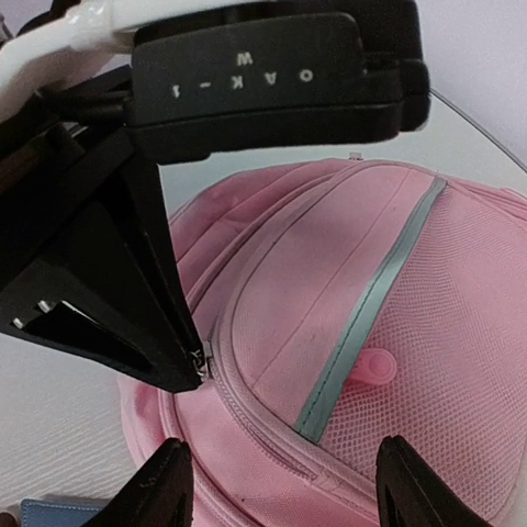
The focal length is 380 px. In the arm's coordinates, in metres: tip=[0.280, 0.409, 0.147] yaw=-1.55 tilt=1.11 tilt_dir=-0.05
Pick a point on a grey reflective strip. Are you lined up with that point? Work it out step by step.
Grey reflective strip: pixel (373, 302)
Spot straight below the gripper: (283, 465)
Error right in the picture ≈ 0.038 m
Error up in the picture ≈ 0.066 m
Picture right, in the arm's axes = (cos(yaw), sin(yaw)) = (cos(-1.55), sin(-1.55)) = (0.021, -1.000)
Picture up, in the arm's axes = (-sin(yaw), cos(yaw)) = (1.000, 0.021)
Move = error right × picture right + error up × picture up = 0.038 × (0.021, -1.000) + 0.066 × (1.000, 0.021) = (0.067, -0.037) m
New position = tip + move = (0.280, 0.409) + (0.067, -0.037) = (0.347, 0.372) m
Length of the move = √(0.067² + (-0.037)²) = 0.077 m
Lined up (within 0.02 m)? 0.077 ≥ 0.02, so no
